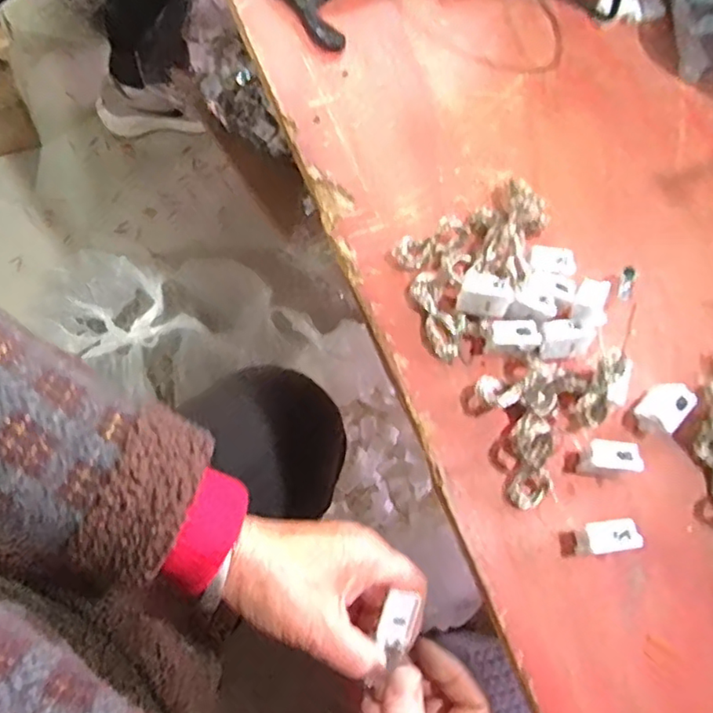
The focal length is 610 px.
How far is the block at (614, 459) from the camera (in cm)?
32.9
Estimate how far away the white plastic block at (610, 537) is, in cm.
31.5
